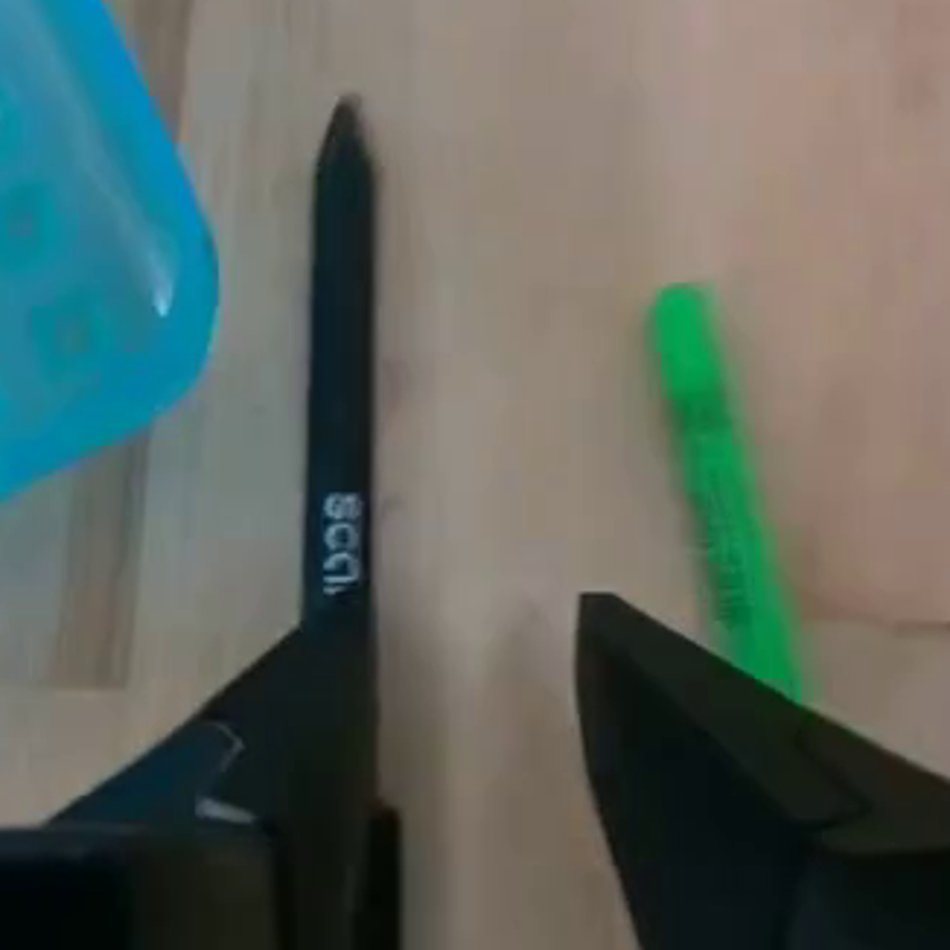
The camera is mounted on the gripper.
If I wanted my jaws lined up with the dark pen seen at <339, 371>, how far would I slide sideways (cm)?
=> 1.8cm left
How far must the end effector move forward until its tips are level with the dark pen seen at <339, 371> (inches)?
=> roughly 1.6in
